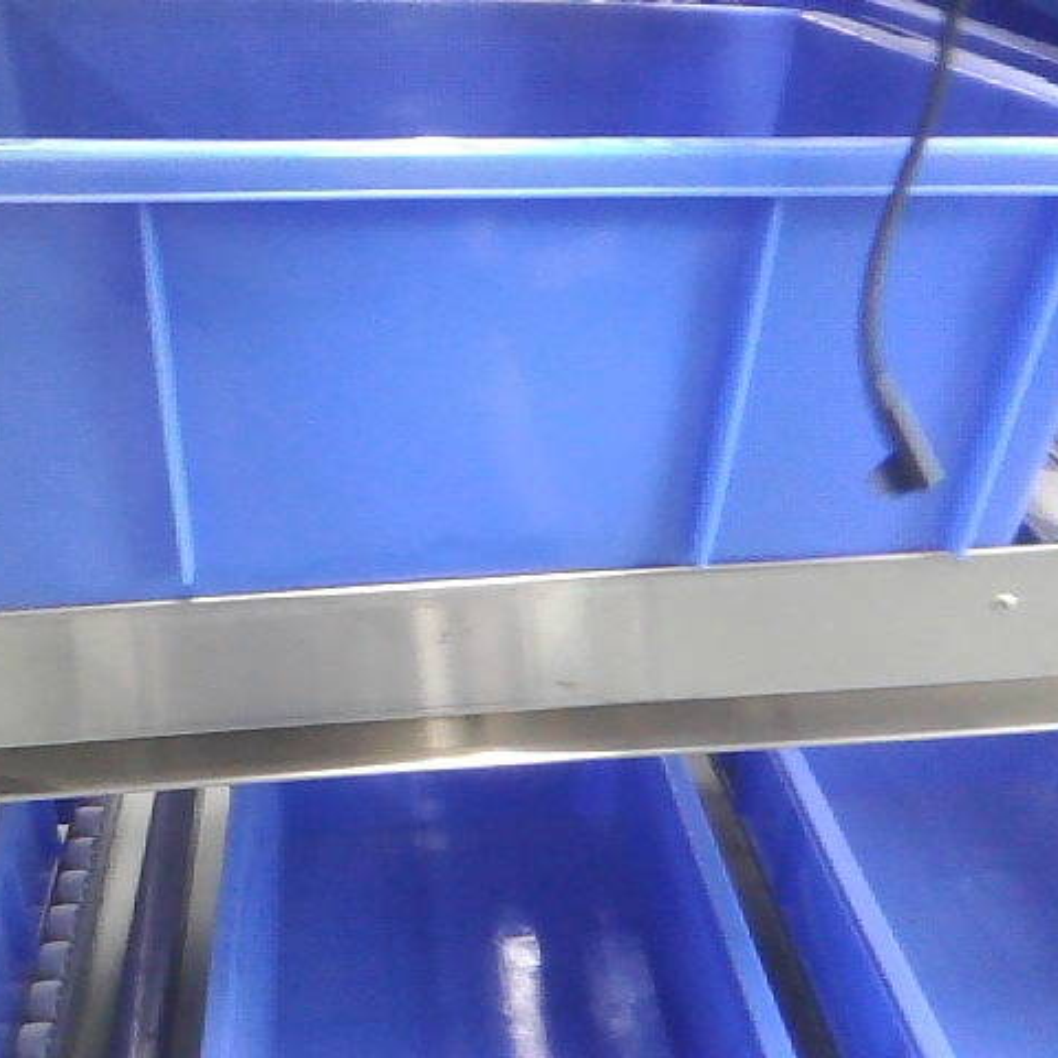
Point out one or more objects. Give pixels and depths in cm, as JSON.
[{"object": "large blue plastic box", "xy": [58, 300], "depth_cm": 34.3}, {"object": "grey roller track", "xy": [100, 860], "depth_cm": 99.5}, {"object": "steel shelf rail", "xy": [236, 686], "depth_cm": 42.8}]
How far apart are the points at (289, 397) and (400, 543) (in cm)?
7.2
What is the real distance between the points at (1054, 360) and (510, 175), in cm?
21.4
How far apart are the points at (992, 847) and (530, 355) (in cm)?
84.1
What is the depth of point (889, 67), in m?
0.517
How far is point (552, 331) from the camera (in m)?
0.359
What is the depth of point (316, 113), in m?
0.631
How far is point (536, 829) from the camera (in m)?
1.001
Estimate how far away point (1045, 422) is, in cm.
40.0
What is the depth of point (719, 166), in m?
0.324
